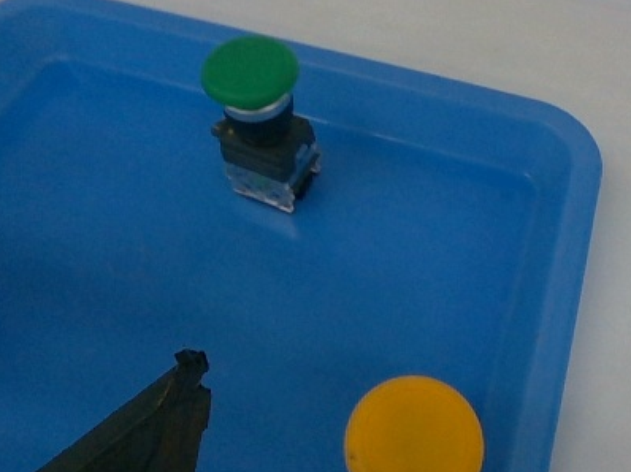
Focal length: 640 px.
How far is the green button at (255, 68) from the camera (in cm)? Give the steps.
True size ≈ 3.6 cm
Edges: (210, 96), (289, 48)
Apparent size = sqrt((289 - 210)^2 + (96 - 48)^2) = 92 px
Depth = focal length * true size / apparent size = 640 * 3.6 / 92 = 25.0 cm
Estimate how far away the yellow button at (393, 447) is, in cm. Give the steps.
True size ≈ 3.8 cm
Edges: (344, 447), (482, 447)
Apparent size = 482 - 344 = 138 px
Depth = focal length * true size / apparent size = 640 * 3.8 / 138 = 17.6 cm
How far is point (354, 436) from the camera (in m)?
0.17
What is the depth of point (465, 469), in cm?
17.2
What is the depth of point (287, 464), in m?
0.24
